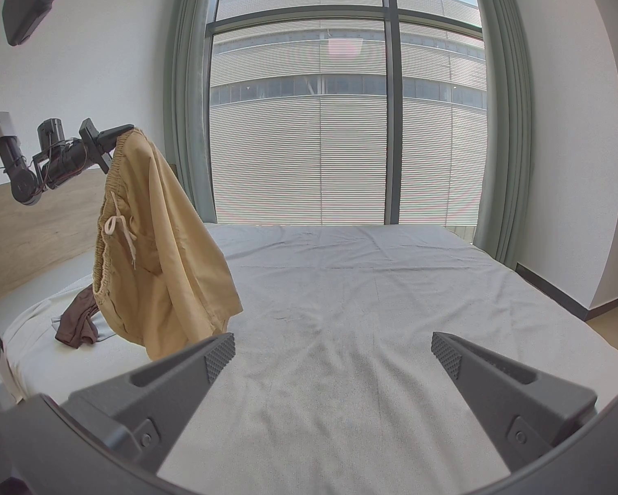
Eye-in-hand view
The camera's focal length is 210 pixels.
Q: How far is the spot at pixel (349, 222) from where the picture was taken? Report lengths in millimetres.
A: 1590 millimetres
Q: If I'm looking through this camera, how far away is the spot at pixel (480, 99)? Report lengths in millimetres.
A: 1040 millimetres
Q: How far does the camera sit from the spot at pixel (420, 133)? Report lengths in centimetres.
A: 122.9 centimetres
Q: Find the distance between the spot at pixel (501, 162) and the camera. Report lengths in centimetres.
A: 104.8 centimetres
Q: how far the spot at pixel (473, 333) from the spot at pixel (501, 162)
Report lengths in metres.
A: 1.387 metres
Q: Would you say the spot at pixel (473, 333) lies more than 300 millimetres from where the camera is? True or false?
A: true
